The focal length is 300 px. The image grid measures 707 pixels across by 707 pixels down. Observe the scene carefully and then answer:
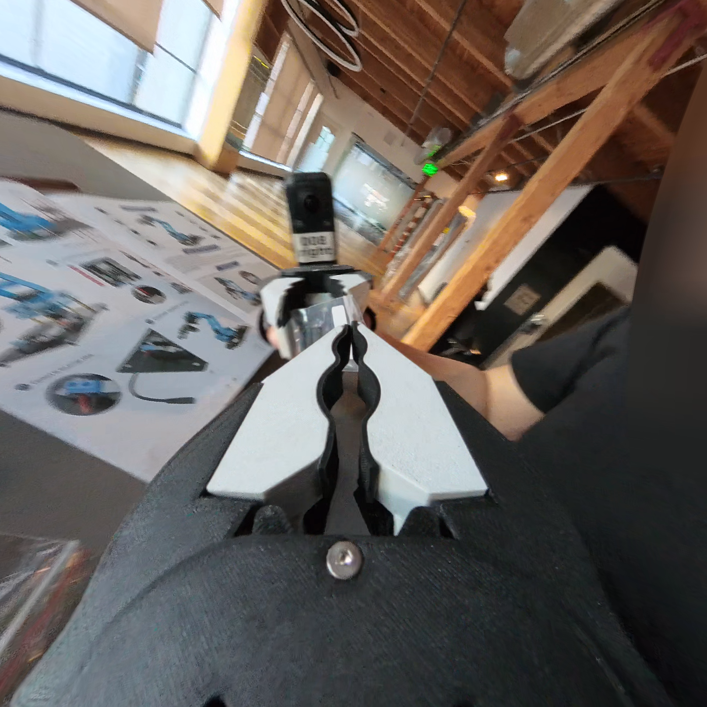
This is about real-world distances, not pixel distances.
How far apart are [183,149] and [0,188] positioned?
6.191m

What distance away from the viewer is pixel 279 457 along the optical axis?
0.072 meters

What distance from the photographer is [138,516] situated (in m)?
0.060

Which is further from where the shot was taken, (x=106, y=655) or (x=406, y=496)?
(x=406, y=496)

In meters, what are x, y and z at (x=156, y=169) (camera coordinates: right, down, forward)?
(-2.497, -2.325, 3.756)

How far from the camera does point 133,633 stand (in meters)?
0.043

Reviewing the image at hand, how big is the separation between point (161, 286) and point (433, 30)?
6.049 m

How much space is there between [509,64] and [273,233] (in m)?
3.360

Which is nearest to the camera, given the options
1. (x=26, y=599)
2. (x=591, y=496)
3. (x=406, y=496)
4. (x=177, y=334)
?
(x=406, y=496)

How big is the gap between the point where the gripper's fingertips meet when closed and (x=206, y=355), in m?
0.173

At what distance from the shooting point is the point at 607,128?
1829 mm

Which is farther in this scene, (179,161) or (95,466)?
(179,161)

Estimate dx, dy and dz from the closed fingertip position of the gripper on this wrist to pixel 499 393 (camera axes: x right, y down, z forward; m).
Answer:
(0.200, 0.068, 0.251)

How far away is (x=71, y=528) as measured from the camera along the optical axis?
14.0 cm

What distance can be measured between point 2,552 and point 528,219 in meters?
2.618

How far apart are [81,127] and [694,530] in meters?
5.324

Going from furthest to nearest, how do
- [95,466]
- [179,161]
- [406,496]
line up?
[179,161], [95,466], [406,496]

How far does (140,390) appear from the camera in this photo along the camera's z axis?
210mm

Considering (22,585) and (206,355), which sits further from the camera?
(206,355)

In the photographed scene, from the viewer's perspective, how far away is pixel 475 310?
3.003m

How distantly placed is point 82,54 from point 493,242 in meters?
4.701

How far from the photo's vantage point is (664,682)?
6.17 inches

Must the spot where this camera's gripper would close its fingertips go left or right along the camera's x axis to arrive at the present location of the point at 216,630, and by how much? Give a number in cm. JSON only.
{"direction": "left", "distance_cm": 1.9}

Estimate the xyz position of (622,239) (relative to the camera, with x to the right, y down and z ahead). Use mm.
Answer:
(3800, -1617, 4196)

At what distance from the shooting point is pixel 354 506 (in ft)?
0.778

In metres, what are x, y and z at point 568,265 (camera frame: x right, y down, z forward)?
(3.200, -1.313, 4.418)

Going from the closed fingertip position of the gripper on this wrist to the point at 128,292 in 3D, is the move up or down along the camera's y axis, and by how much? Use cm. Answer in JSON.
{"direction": "up", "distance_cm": 4.1}
